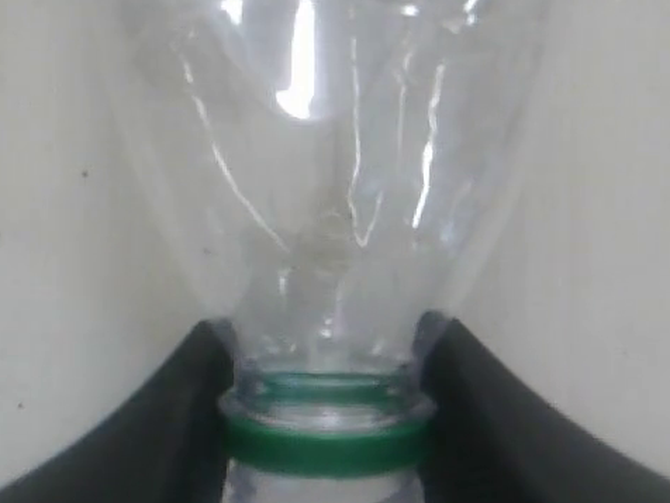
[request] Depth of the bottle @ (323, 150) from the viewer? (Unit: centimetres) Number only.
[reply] 14.0
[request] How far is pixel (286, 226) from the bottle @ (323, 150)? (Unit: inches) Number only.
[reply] 0.7
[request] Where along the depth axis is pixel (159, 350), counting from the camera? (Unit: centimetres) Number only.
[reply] 14.1
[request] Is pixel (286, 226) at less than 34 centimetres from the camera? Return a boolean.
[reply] true
